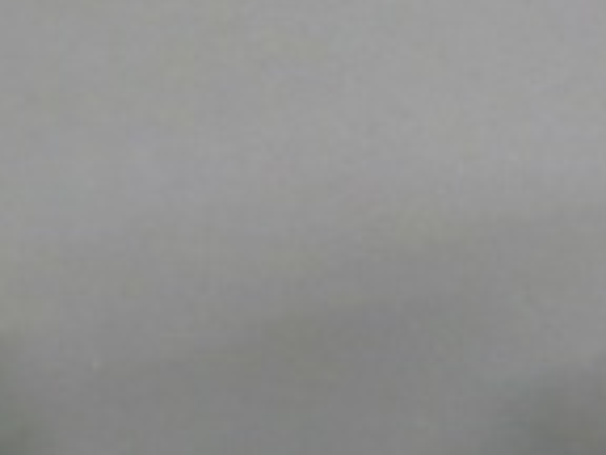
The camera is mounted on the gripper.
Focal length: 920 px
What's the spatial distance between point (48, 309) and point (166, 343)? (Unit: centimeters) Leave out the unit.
1.6
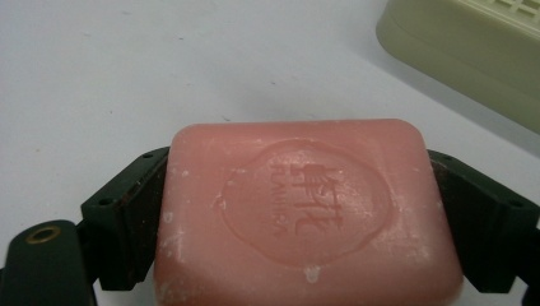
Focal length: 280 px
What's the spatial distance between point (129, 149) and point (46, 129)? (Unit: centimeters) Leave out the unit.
3.8
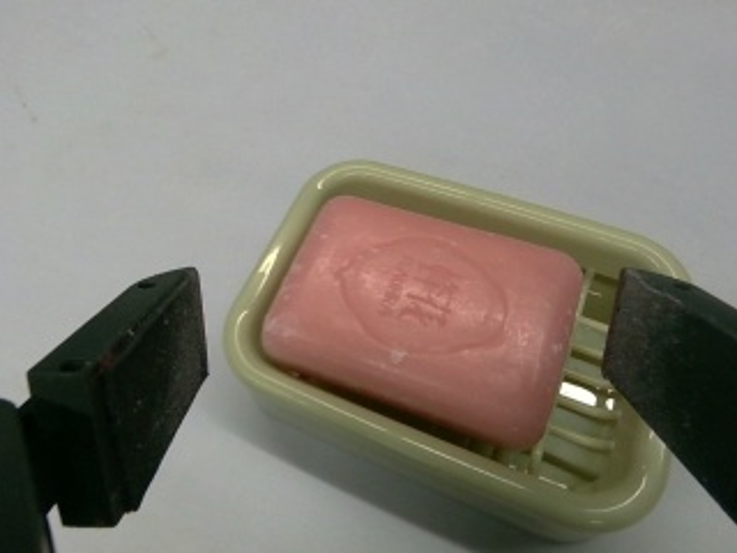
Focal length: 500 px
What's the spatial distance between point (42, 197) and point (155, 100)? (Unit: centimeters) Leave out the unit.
6.9
